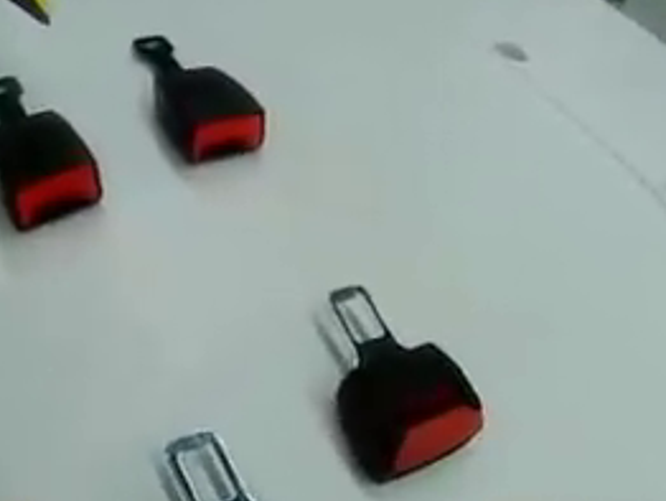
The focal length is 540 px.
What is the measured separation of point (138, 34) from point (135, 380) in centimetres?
32.0

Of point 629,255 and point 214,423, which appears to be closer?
point 214,423

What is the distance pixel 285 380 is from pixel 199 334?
4.4cm

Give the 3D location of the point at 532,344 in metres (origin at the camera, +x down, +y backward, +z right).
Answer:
(0.050, -0.290, 0.115)

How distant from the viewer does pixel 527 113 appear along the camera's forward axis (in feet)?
1.64

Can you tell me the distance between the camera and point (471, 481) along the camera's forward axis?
0.730 feet

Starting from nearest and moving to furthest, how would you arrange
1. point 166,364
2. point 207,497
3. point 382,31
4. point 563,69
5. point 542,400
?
point 207,497 < point 166,364 < point 542,400 < point 382,31 < point 563,69

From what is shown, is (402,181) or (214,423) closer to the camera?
(214,423)

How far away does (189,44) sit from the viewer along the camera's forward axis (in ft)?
1.37

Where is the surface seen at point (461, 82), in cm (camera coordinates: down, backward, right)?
(-16.1, -49.5, 12.7)

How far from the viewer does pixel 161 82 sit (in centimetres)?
32.5

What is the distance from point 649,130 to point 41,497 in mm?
699

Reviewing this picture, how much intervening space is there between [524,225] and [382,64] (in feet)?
0.67

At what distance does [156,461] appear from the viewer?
19.1cm

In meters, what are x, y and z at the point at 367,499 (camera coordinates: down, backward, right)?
(0.101, -0.205, 0.017)

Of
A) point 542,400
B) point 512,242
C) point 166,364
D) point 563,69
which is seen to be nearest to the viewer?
point 166,364

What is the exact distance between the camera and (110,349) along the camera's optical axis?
21.8 cm

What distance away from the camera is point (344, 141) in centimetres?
37.2

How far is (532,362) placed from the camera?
0.28 meters

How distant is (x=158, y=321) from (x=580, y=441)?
0.23 meters

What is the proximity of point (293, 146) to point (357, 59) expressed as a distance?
0.523 feet

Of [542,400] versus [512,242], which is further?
[512,242]

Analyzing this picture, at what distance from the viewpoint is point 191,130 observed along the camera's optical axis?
0.30m
